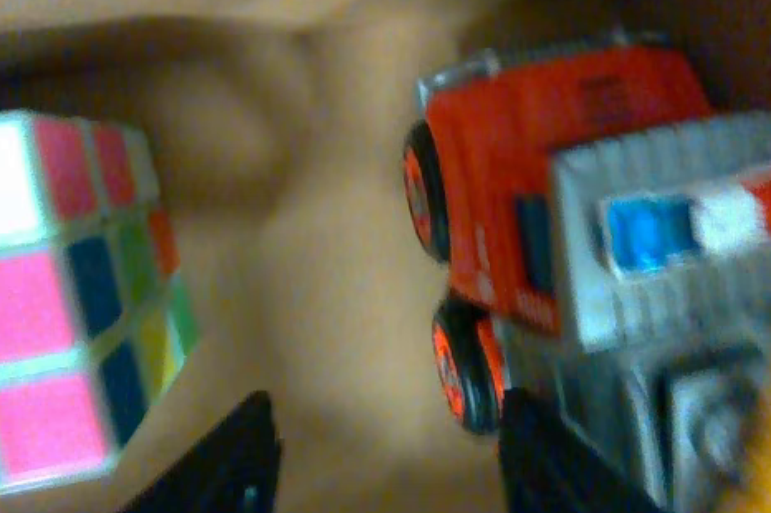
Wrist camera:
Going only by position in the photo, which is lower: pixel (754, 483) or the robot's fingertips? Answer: In the photo, pixel (754, 483) appears lower than the robot's fingertips.
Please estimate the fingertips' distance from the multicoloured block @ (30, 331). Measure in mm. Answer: The fingertips are 59 millimeters from the multicoloured block @ (30, 331).
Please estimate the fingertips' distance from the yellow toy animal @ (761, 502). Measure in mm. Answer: The fingertips are 56 millimeters from the yellow toy animal @ (761, 502).
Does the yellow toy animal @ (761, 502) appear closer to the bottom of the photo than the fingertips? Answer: Yes.
